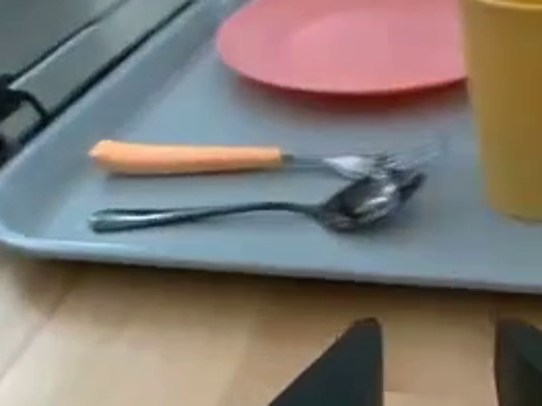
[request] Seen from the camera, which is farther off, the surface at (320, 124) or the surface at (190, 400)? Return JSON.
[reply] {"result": "surface at (320, 124)"}
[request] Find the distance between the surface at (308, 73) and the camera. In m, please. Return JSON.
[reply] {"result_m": 0.468}
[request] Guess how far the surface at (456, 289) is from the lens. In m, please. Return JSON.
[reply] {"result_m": 0.278}
